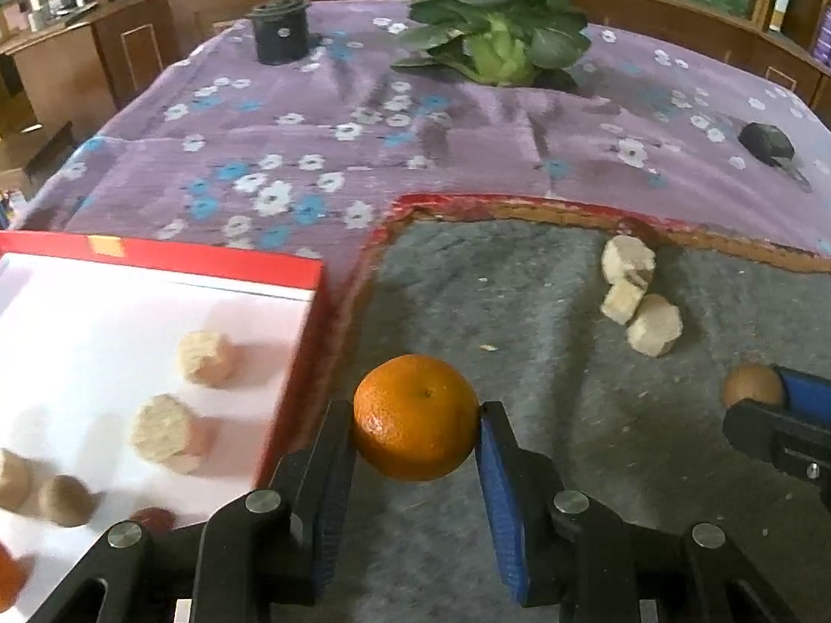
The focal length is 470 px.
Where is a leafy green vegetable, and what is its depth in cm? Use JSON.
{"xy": [501, 26], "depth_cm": 33.4}
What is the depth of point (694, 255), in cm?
24.0
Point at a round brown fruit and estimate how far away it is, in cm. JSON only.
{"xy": [760, 383], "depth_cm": 12.5}
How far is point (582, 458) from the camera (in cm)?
17.0
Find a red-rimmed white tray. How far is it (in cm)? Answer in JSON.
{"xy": [52, 335], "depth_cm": 20.0}
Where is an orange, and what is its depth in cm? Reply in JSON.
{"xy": [412, 406], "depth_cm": 10.7}
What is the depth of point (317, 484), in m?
0.08
